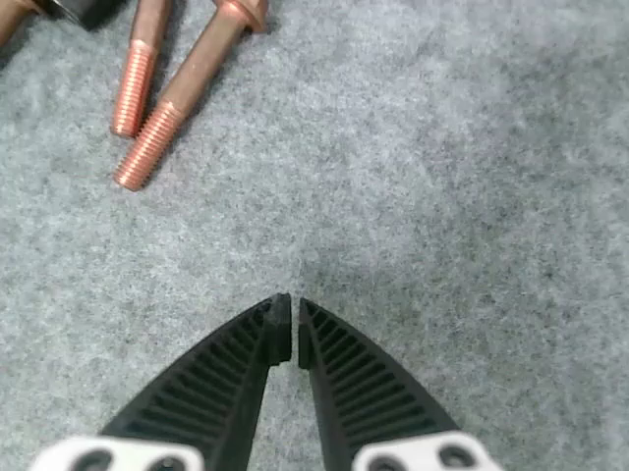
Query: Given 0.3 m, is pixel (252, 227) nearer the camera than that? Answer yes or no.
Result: Yes
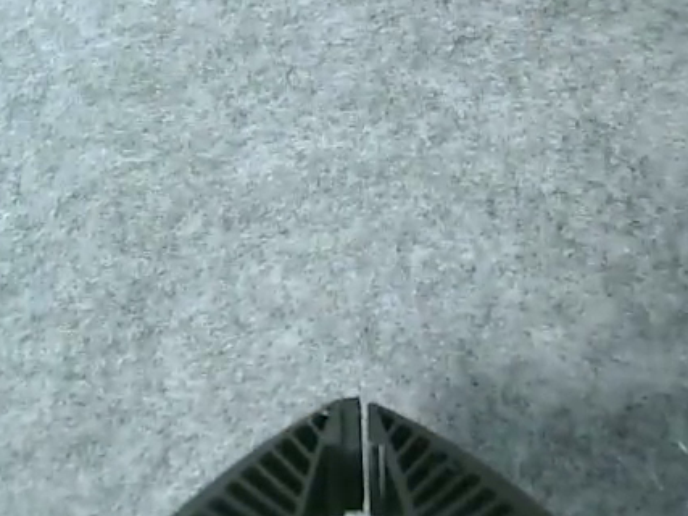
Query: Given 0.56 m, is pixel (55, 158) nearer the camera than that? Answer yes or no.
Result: Yes
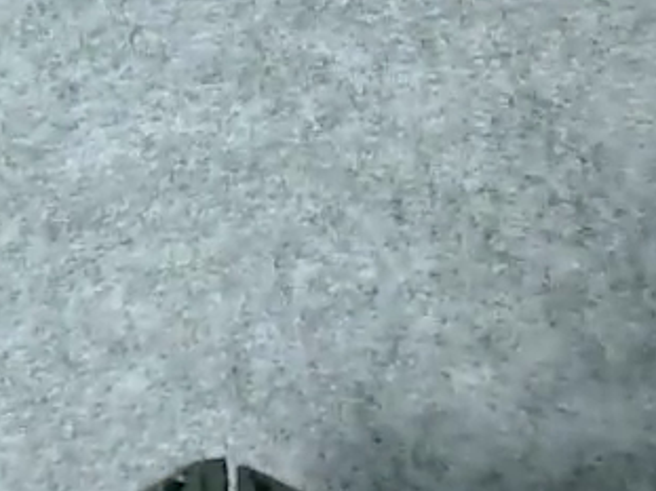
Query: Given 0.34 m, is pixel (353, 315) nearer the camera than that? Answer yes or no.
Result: Yes
